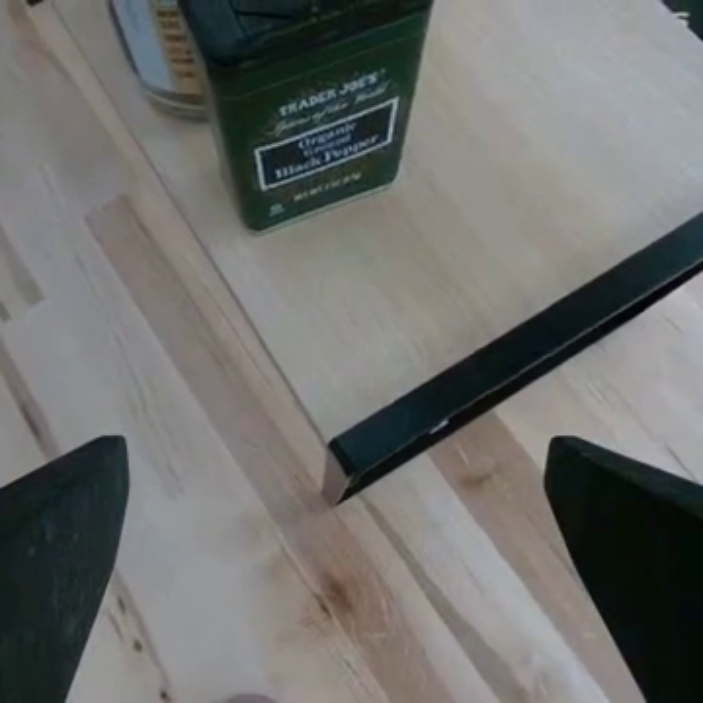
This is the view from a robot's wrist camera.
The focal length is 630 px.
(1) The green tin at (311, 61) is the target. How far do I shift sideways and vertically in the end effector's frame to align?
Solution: 0.3 centimeters left, then 6.9 centimeters up
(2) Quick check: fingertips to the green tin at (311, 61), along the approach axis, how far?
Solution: about 7.1 centimeters
